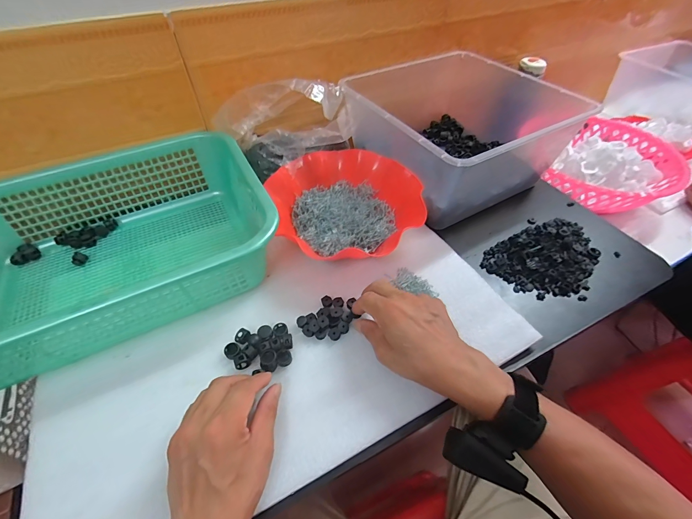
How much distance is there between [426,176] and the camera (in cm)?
45.0

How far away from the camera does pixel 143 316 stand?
35.9cm

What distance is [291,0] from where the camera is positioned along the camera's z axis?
467mm

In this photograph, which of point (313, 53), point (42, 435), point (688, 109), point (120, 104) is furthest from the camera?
point (688, 109)

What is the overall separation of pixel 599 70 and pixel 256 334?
44.53 inches

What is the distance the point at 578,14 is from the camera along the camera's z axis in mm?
825

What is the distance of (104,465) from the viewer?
313 millimetres

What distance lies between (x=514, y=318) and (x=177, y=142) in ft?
1.765

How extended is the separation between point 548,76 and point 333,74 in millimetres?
802

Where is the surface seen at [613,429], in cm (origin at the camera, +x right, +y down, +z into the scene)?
(80.6, 51.2, 97.7)

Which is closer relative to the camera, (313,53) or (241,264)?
(241,264)

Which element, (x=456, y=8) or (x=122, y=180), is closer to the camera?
(x=122, y=180)

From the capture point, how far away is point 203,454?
0.243m

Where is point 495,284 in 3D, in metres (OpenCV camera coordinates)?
(0.203, 0.033, 0.438)

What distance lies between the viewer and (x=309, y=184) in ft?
1.716

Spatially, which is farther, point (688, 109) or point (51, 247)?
point (688, 109)

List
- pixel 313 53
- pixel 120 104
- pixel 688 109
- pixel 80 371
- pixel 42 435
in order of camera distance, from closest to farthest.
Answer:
pixel 42 435 < pixel 80 371 < pixel 120 104 < pixel 313 53 < pixel 688 109

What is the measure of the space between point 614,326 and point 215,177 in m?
1.485

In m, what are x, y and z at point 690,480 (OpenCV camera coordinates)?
(0.877, 0.561, 0.825)

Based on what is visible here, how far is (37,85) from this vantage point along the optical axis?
406 mm

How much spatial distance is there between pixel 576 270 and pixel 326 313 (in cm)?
34.9

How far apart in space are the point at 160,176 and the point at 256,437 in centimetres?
43.0

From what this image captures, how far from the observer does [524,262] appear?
44.8 centimetres
